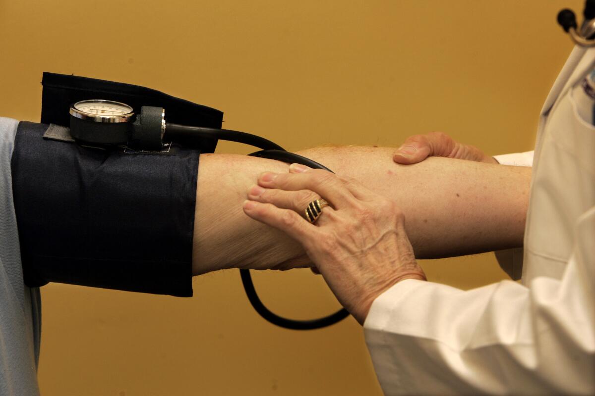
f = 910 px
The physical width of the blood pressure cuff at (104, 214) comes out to 0.146 m.
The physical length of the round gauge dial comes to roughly 0.050 m.
